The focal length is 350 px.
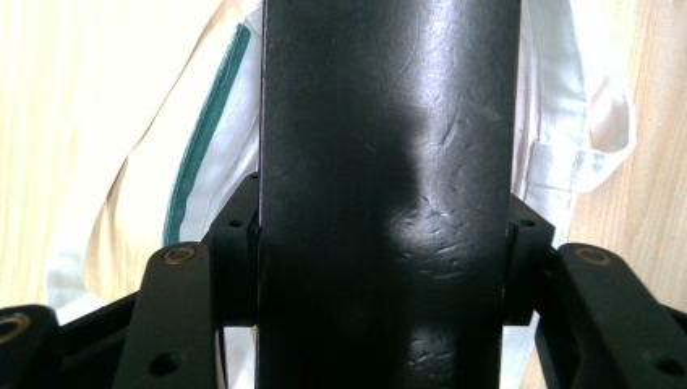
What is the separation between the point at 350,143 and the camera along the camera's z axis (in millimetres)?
63

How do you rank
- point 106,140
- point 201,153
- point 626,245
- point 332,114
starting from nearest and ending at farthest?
point 332,114, point 201,153, point 626,245, point 106,140

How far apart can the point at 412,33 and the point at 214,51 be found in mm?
243

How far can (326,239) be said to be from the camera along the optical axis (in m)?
0.064

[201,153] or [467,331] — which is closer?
[467,331]

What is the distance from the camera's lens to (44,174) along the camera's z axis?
0.968 feet

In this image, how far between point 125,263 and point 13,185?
124 millimetres

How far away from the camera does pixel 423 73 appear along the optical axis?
0.203 ft

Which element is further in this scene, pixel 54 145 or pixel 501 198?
pixel 54 145

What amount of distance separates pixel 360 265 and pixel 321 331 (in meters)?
0.015

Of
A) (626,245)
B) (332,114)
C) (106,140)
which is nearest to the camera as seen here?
(332,114)

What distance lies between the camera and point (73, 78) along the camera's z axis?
0.935 feet

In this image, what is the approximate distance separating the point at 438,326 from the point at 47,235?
0.357m

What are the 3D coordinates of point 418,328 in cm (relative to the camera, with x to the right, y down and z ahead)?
(1.4, 2.5, 6.5)

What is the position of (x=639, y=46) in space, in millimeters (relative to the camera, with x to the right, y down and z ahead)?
(184, -92, 217)

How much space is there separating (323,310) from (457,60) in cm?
5.2

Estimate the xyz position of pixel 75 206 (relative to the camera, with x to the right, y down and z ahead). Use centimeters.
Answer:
(-22.4, 1.0, 29.2)

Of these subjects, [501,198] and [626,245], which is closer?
[501,198]

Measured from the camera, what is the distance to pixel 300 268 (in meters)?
0.065

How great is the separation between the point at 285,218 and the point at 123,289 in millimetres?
292

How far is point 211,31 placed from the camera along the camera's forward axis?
263 millimetres

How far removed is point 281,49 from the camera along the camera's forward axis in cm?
6.3

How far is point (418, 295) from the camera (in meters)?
0.065
